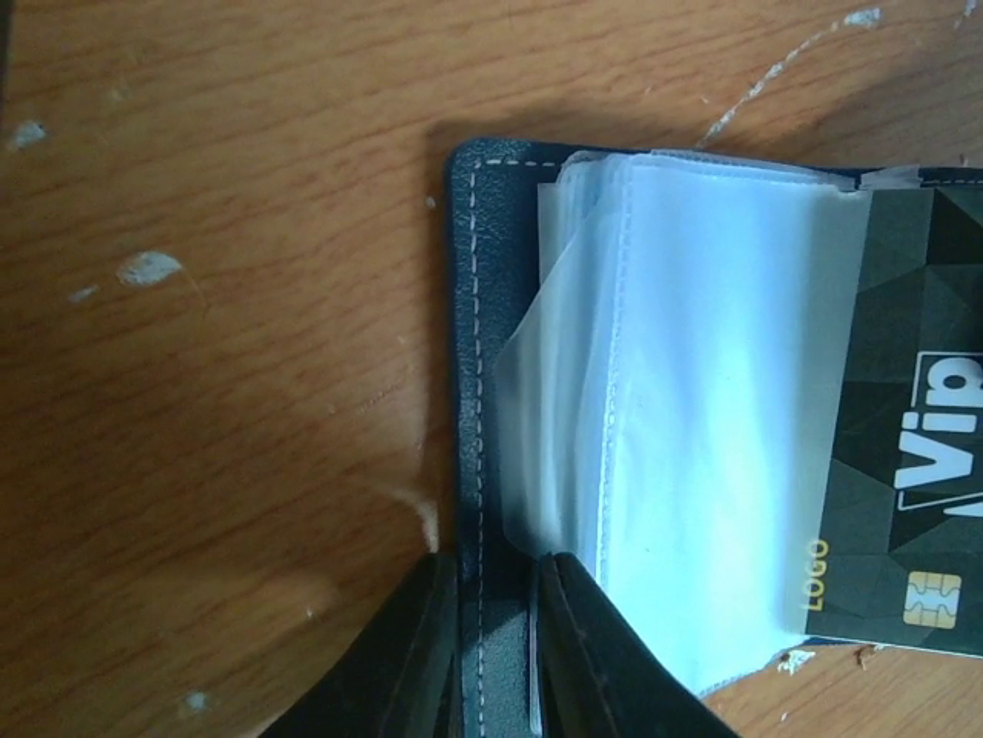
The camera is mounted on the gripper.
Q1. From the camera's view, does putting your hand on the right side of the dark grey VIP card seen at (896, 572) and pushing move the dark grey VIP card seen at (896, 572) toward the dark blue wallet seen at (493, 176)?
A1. Yes

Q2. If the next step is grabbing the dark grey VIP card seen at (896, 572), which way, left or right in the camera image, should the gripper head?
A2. Right

